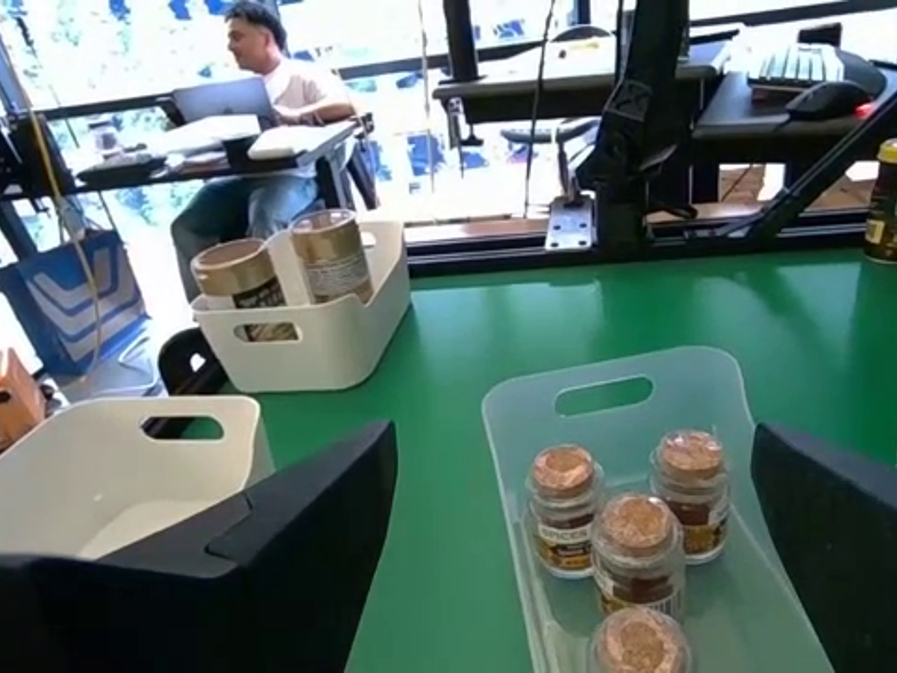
Q: To slide the translucent tray near x=748, y=627 away from the centre of the photo, which side of it should I push, right or left?
[A] right
[B] left
A: B
Q: Which direction, right or left, would a camera pan that heads away from the translucent tray near x=748, y=627?
[A] left
[B] right
A: A
